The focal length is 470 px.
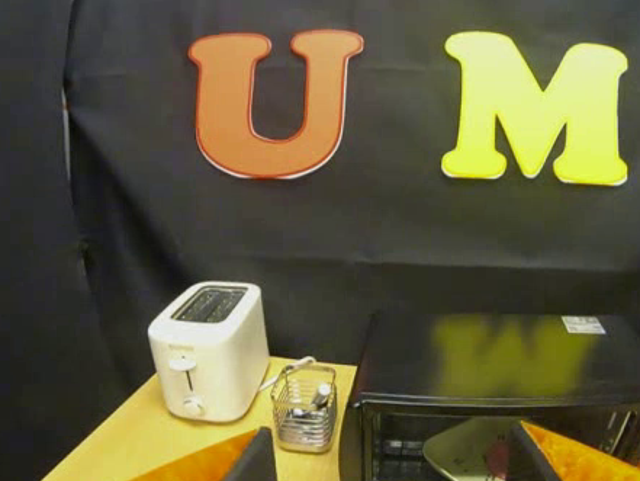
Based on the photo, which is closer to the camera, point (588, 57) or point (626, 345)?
point (626, 345)

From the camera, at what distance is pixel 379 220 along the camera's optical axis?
0.741m

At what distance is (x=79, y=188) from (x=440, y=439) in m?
0.779

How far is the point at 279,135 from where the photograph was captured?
750mm

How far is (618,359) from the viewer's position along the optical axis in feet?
1.216

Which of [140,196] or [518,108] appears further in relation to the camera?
[140,196]

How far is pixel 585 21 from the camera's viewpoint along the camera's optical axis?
605mm

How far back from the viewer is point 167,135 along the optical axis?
2.545 feet

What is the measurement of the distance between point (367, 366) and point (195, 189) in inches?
20.35

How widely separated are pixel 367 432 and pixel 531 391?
146 millimetres

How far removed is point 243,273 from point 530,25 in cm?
68.7

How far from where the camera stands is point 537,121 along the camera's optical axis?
2.167 feet

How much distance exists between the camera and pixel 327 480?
46.0 cm

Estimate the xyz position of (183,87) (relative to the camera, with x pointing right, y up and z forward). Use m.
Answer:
(-0.249, 0.300, 0.755)

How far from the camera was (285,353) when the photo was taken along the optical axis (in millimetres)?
827

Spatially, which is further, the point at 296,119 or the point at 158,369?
the point at 296,119

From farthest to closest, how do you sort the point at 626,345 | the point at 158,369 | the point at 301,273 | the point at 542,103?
the point at 301,273, the point at 542,103, the point at 158,369, the point at 626,345

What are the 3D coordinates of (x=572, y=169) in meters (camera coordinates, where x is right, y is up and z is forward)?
(0.406, 0.135, 0.665)

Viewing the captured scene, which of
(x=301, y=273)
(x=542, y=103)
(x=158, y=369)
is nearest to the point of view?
(x=158, y=369)

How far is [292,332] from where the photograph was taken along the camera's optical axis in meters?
0.815

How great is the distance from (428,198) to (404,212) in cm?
4.8

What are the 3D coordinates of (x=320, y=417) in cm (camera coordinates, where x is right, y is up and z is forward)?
(-0.6, -23.8, 51.6)

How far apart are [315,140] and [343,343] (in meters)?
0.398
